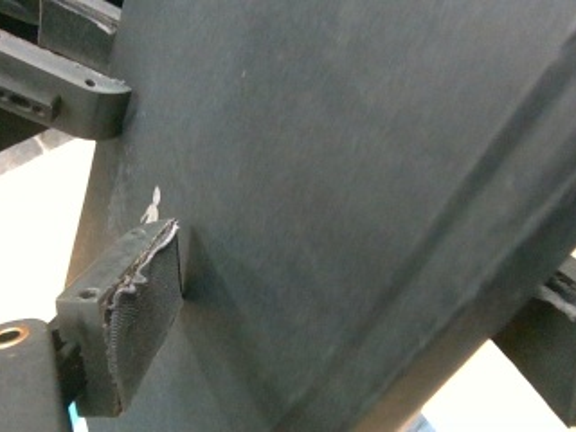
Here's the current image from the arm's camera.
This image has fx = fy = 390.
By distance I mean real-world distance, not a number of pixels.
**what is distance between point [375, 179] and point [89, 148]**
roughly 0.403 m

**Relative to point [63, 346], how far back does point [22, 189] sit?**
roughly 0.307 m

**How far is point [63, 346] to point [22, 189]?**
roughly 0.377 m

**distance from camera to point [278, 236]?**
roughly 0.074 m

**How far does the camera sit from point [346, 317]?**
roughly 0.061 m

**what is distance of point [375, 179] to the camera**
roughly 0.060 m

